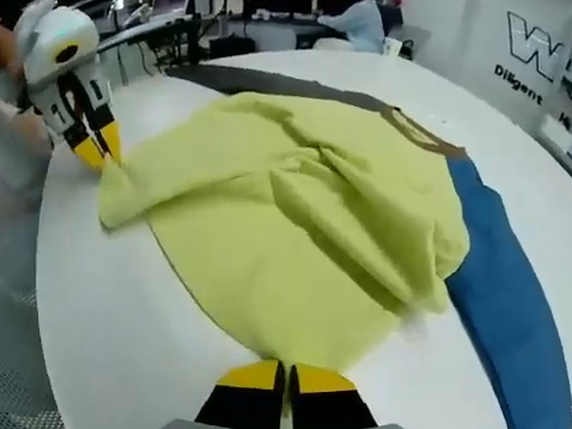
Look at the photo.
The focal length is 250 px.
How do the spot at pixel <353, 307> and the spot at pixel <110, 135> compare, which is closer to the camera?
the spot at pixel <353, 307>
Does the spot at pixel <125, 132> appear deeper in the image than the spot at pixel <456, 362>? Return a boolean.
true
Please tell me whether the spot at pixel <287, 299> or the spot at pixel <474, 247> is farther from the camera.
the spot at pixel <474, 247>
I'm checking: the spot at pixel <340, 35> further than 430 centimetres from the camera? Return a boolean.
false
what is distance between the spot at pixel <353, 307> and the spot at pixel <474, 247>
Report lengths in centimeters.
12.8 centimetres
